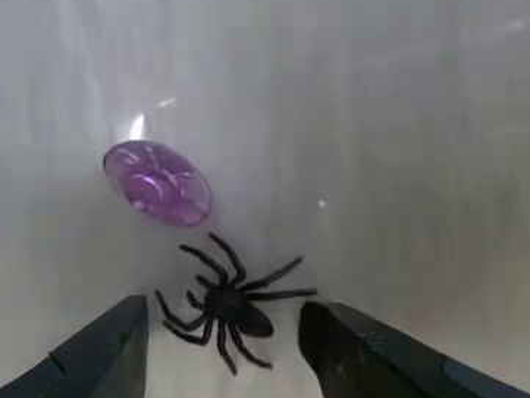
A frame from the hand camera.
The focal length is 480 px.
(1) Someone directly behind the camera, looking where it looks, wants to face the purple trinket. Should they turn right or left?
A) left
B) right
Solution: A) left
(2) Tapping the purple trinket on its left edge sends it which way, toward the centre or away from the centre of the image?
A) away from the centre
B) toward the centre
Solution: B) toward the centre
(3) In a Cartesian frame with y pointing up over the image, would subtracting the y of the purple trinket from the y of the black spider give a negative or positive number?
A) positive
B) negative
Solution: B) negative
